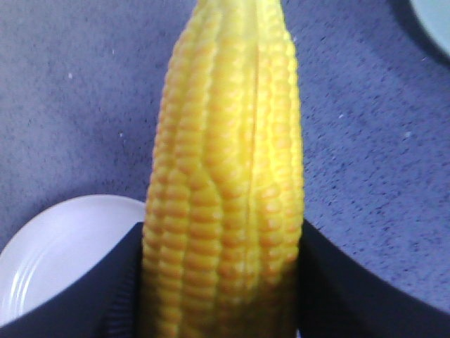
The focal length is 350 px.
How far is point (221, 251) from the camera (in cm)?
8.5
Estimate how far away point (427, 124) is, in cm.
27.6
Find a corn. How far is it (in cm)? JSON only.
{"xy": [223, 217], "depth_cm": 8.5}
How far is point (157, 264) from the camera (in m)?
0.09
